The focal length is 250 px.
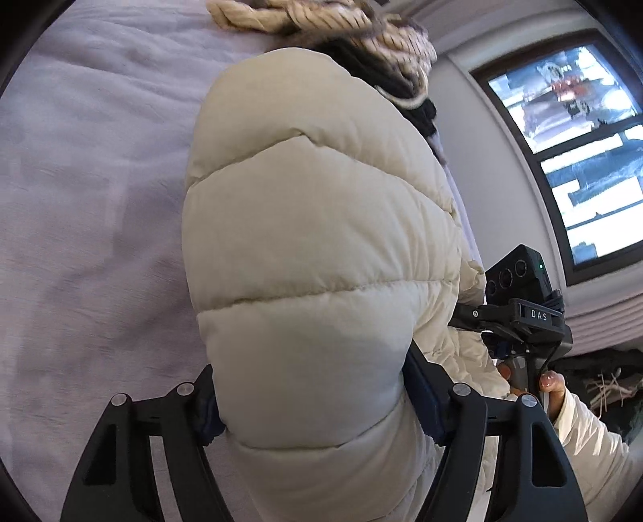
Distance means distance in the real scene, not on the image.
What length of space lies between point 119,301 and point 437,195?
194 mm

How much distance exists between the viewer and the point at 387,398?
7.8cm

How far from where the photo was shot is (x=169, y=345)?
0.467 ft

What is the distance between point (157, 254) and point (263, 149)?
0.124m

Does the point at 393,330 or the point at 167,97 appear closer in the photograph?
the point at 393,330

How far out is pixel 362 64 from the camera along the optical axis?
357 millimetres

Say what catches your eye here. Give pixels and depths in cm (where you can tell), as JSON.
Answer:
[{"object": "cream quilted puffer jacket", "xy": [314, 241], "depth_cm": 7.0}, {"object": "lilac bedsheet", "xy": [91, 200]}, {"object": "window", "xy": [571, 153]}, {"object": "dark garment", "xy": [385, 80], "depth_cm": 40.5}]

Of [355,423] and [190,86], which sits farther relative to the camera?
[190,86]

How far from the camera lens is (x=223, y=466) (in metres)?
0.136

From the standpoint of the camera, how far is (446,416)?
2.66 inches

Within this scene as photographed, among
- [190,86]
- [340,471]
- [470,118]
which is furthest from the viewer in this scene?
[470,118]

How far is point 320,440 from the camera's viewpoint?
0.070 meters

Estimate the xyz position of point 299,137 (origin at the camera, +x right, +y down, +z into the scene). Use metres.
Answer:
(-0.008, -0.043, 0.070)

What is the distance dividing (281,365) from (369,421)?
3.7cm

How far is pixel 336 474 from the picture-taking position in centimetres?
6.6

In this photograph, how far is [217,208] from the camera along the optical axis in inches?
2.87

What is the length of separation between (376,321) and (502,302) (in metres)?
0.222

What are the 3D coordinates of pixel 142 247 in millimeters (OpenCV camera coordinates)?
(-127, -18, 138)
